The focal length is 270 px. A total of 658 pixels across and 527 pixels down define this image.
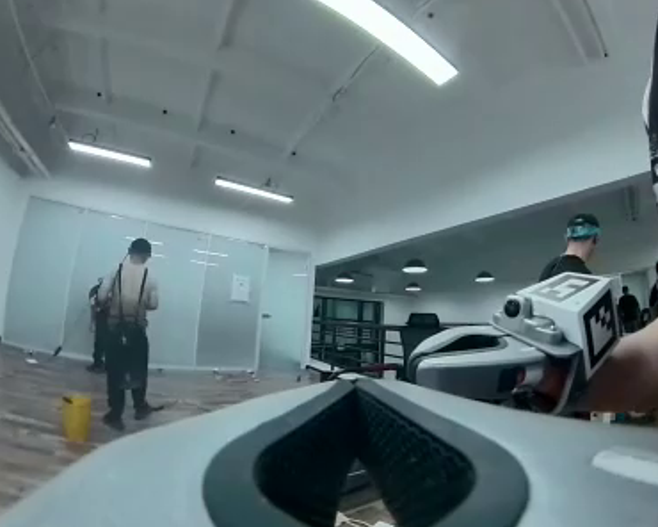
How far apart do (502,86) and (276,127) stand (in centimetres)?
306.2

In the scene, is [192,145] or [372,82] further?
[192,145]

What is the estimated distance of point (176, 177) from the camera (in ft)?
14.738

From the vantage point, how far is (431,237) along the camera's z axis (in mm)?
3385

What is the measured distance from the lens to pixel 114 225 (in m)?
3.921

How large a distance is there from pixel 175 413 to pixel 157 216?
3.323 metres

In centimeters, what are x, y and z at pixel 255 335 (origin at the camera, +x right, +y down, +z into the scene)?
(-136.4, 133.1, 483.9)

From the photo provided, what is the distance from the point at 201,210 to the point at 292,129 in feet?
7.442

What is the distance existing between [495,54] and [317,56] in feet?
6.272

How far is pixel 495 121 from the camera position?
2.515 metres

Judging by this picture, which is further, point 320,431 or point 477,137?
point 477,137

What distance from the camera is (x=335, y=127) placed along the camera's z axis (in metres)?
3.548

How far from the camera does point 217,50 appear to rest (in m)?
2.465

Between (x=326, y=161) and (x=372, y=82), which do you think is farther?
(x=326, y=161)

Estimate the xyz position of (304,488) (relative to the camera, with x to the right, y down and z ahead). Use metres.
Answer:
(-0.009, 0.072, 0.072)

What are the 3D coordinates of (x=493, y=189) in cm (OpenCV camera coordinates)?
(178.9, -80.3, 257.6)

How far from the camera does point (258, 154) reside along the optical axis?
4125 millimetres

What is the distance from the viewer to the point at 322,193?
5244 mm

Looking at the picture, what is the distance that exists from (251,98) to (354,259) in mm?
3011

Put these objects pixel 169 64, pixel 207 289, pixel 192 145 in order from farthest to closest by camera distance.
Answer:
pixel 207 289
pixel 192 145
pixel 169 64

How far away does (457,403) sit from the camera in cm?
8.2

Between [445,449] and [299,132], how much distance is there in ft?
13.661

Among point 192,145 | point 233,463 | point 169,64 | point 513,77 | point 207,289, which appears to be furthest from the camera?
point 207,289
